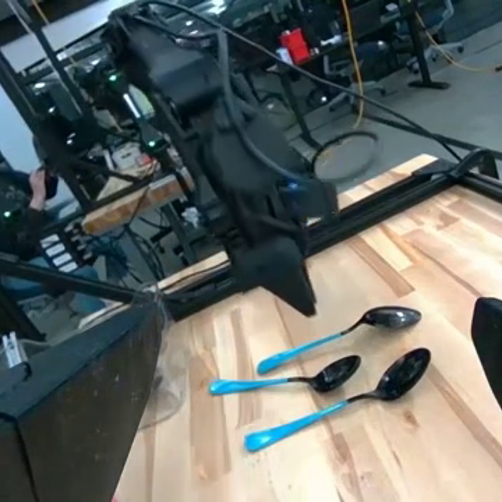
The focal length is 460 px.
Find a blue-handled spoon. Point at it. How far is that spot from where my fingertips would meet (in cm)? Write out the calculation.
Where the fingertips would meet: pixel (326, 329), depth ≈ 10.9 cm
Blue-handled spoon: pixel (400, 378), depth ≈ 43.1 cm
Ahead = object depth − fingertip depth = 43.1 − 10.9 = 32.2 cm
Right of the fingertips ≈ 10.2 cm
Down from the fingertips ≈ 10.1 cm
Distance = √(ahead² + right² + down²) = √(32.2² + 10.2² + 10.1²) = 35.3 cm
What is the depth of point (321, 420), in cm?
45.2
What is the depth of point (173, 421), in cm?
53.5
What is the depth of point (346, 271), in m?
0.669
